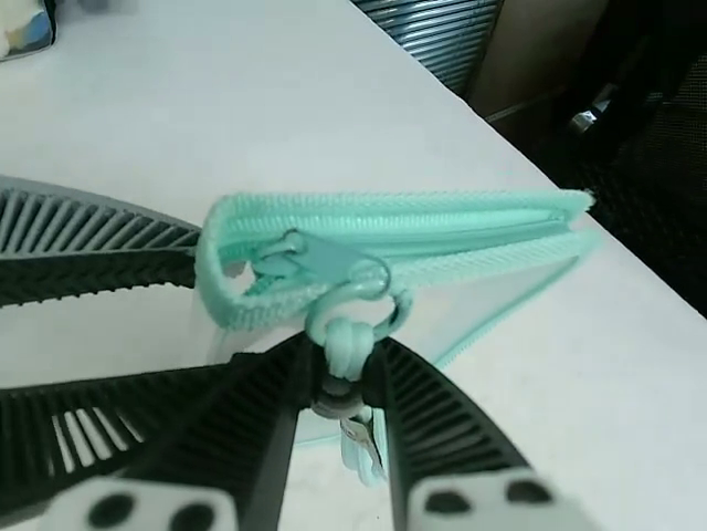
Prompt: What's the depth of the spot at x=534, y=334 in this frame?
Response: about 0.36 meters

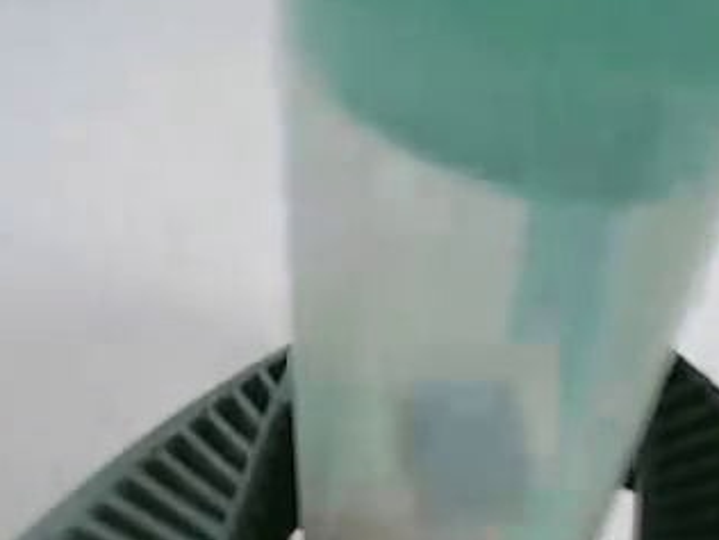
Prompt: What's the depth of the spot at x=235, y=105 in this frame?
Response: about 0.36 meters

